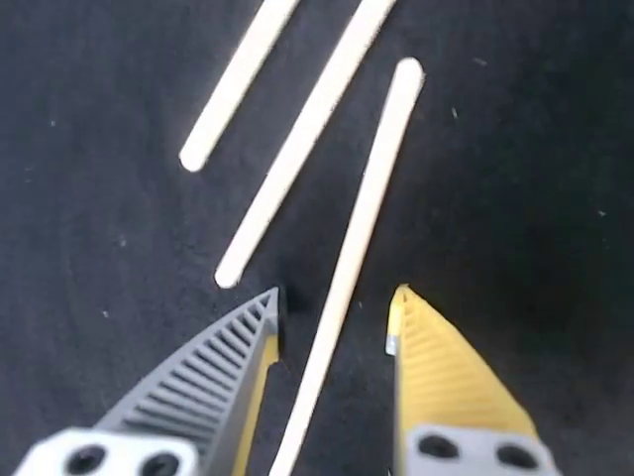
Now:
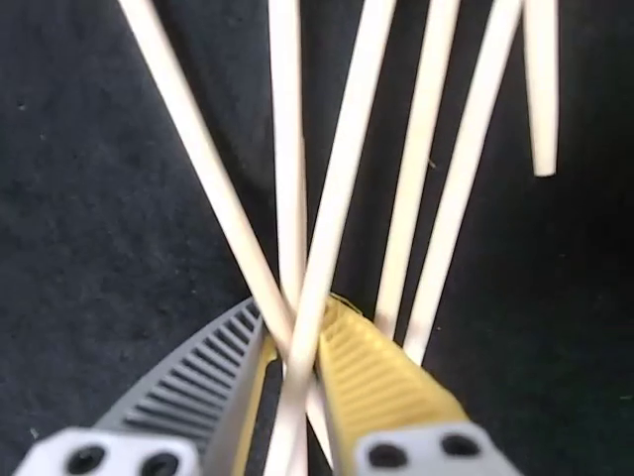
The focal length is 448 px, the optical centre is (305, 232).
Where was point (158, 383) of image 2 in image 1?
on the gripper
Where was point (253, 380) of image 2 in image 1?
on the gripper
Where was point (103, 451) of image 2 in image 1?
on the gripper
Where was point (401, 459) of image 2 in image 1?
on the gripper
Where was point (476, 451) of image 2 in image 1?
on the gripper
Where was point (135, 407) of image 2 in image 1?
on the gripper
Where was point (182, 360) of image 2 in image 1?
on the gripper
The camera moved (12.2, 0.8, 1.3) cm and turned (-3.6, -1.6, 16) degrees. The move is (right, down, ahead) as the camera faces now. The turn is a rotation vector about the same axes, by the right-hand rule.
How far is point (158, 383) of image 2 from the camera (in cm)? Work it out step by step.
In image 1: it moves with the camera, so can't triangulate
Depth ≈ 9.3 cm
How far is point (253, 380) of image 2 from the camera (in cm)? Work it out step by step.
In image 1: it moves with the camera, so can't triangulate
Depth ≈ 10.5 cm
